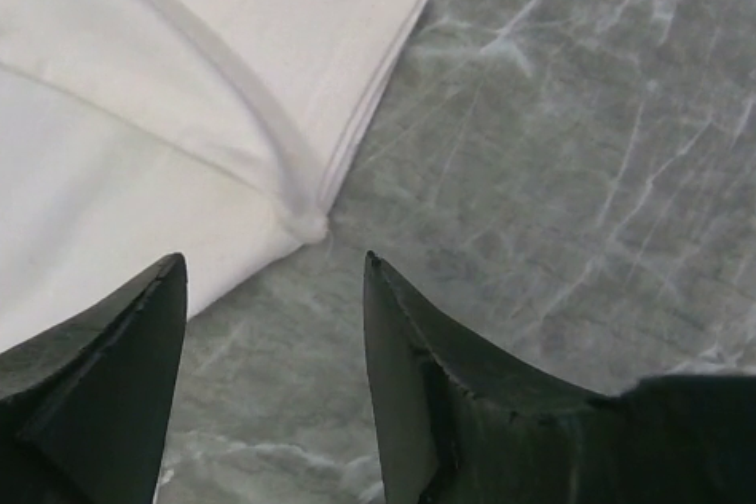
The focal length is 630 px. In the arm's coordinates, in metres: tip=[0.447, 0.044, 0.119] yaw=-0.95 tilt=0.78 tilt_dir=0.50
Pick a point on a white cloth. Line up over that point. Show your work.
White cloth: pixel (70, 61)
Going straight down, the gripper lands at: (253, 213)
Error right in the picture ~ -0.069 m
Error up in the picture ~ 0.059 m
Picture right, in the arm's axes = (cos(yaw), sin(yaw)) = (cos(-0.95), sin(-0.95)) = (0.582, -0.813)
Picture up, in the arm's axes = (-sin(yaw), cos(yaw)) = (0.813, 0.582)
Move = error right * picture right + error up * picture up = -0.069 * (0.582, -0.813) + 0.059 * (0.813, 0.582) = (0.008, 0.090) m
New position = tip + move = (0.447, 0.044) + (0.008, 0.090) = (0.455, 0.134) m
Length of the move = sqrt(0.008**2 + 0.090**2) = 0.090 m
Already lined up (within 0.02 m)? 0.090 >= 0.02, so no
